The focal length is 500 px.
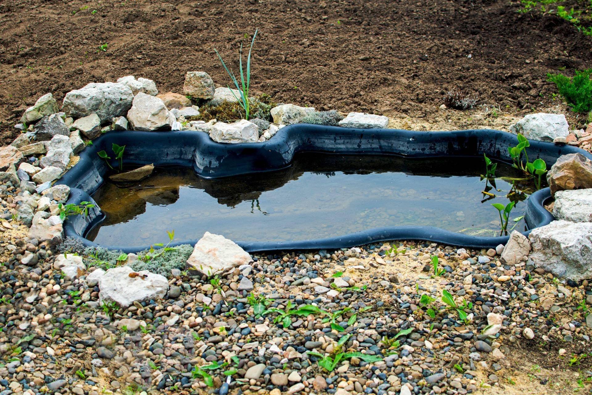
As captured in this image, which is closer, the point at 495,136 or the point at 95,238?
the point at 95,238

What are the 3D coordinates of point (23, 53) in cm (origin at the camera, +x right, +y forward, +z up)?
(-388, 714, 205)

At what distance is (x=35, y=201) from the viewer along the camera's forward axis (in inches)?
174

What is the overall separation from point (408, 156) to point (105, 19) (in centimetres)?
545

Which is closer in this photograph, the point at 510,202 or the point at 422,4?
the point at 510,202

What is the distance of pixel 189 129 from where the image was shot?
5.77 m

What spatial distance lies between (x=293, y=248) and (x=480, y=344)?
4.90 feet

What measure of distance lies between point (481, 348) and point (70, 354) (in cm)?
242

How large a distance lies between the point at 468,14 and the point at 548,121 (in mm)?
3639

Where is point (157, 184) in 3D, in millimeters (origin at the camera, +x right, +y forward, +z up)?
(-1511, 5480, 143)

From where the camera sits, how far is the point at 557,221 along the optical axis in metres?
3.77

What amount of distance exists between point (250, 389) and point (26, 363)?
1.30 m

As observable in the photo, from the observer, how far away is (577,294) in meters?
3.35

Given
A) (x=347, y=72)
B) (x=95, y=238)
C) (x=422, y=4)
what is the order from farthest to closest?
(x=422, y=4), (x=347, y=72), (x=95, y=238)

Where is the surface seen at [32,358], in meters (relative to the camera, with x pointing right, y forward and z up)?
(-1.53, 2.91, -0.93)

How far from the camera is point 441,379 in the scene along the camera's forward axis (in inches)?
108

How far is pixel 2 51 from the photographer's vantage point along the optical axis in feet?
23.8

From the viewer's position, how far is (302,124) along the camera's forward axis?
19.0 ft

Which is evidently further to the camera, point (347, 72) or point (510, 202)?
point (347, 72)

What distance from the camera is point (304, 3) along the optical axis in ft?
27.7

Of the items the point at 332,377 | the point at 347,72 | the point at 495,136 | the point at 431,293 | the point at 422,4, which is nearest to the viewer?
the point at 332,377

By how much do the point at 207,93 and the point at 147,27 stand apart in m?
2.53

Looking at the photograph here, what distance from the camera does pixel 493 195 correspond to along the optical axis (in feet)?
16.4
